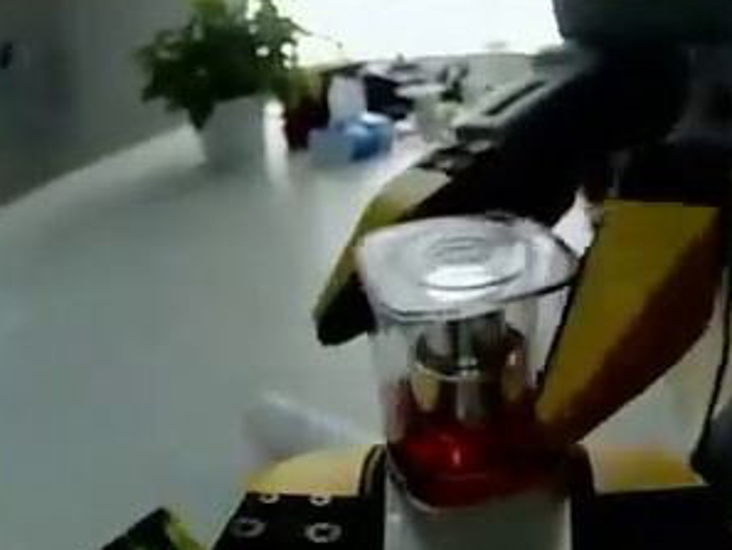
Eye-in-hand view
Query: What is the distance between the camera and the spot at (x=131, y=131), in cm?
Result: 244.0
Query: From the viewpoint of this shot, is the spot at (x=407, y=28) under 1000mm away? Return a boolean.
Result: false
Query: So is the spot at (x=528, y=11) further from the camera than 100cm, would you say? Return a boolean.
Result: true
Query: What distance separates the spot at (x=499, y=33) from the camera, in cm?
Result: 204.6
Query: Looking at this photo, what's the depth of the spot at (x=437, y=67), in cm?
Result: 149.8
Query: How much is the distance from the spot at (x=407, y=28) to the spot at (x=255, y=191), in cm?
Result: 166.3
